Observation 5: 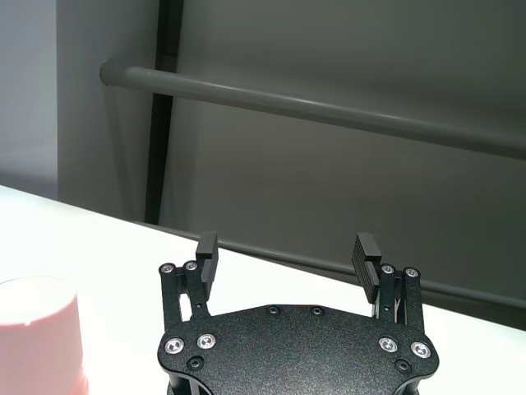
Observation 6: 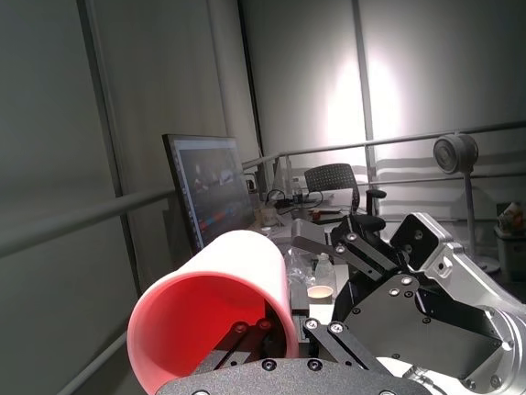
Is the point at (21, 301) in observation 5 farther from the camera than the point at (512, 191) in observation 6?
no
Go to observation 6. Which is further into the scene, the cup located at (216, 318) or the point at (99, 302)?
point at (99, 302)
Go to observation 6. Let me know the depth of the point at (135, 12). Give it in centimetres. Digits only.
153.2
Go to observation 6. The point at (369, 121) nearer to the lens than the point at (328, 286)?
no
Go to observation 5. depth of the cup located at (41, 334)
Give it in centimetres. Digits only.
17.5
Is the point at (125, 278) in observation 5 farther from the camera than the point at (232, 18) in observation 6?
no
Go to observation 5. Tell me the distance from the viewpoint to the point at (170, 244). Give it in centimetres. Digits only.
47.1
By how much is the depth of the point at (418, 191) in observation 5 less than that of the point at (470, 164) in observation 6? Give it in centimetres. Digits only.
152.9
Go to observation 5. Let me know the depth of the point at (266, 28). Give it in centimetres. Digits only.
82.9
